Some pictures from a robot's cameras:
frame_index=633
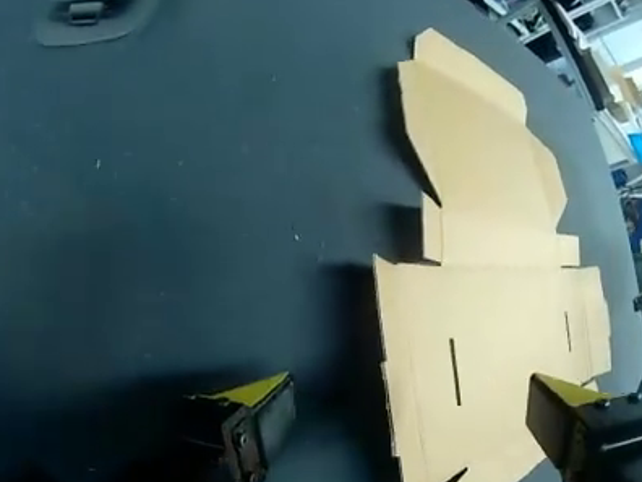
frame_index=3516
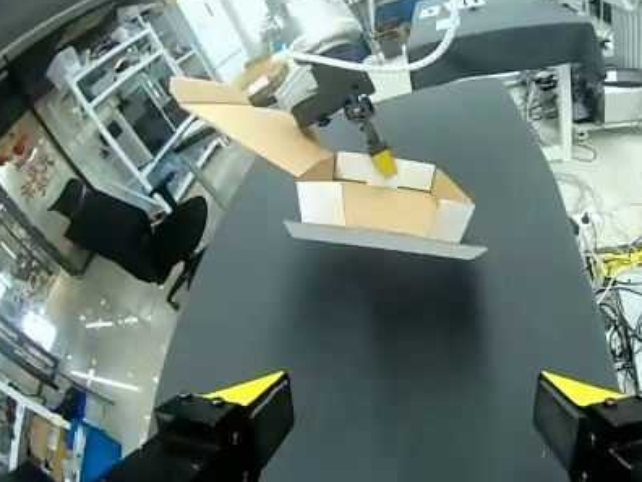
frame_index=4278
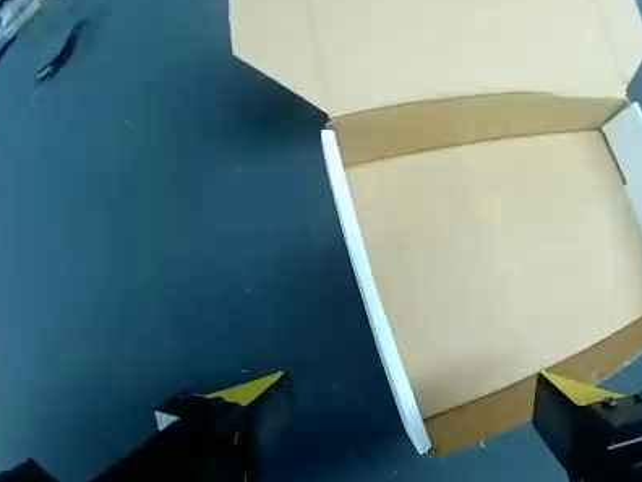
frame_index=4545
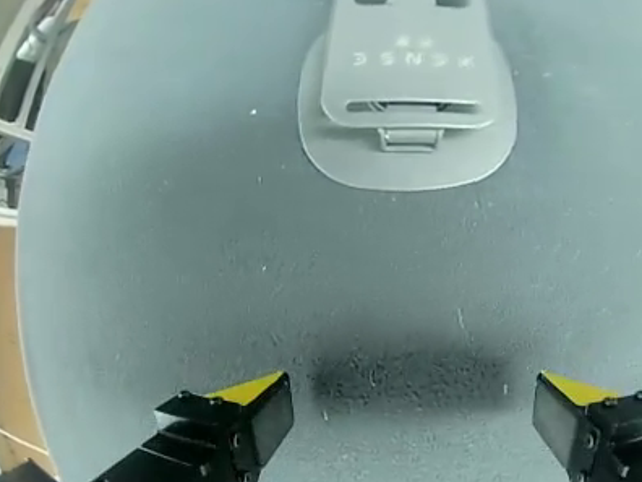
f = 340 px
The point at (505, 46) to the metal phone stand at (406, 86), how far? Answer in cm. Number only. 6.2
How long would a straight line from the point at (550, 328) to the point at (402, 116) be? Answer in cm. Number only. 9.3
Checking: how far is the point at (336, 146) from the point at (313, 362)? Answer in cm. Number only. 7.9
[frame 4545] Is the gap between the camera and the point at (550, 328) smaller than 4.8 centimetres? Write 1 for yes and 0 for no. 0
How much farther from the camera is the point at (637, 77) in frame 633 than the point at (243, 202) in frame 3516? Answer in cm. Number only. 167.4
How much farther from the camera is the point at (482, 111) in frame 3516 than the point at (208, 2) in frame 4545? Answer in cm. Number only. 46.5
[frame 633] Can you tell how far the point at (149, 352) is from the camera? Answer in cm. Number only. 12.1
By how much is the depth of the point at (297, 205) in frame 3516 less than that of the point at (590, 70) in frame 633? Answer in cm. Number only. 25.9
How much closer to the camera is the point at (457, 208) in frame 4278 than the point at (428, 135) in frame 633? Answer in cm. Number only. 6.0
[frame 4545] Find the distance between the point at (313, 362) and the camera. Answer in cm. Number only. 11.9
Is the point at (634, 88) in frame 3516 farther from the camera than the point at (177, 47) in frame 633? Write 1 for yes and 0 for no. 1
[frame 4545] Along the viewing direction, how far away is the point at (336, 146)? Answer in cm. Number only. 12.3
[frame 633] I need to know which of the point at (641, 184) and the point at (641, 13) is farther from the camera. point at (641, 184)
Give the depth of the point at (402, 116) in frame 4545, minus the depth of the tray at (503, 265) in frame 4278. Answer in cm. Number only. -6.1
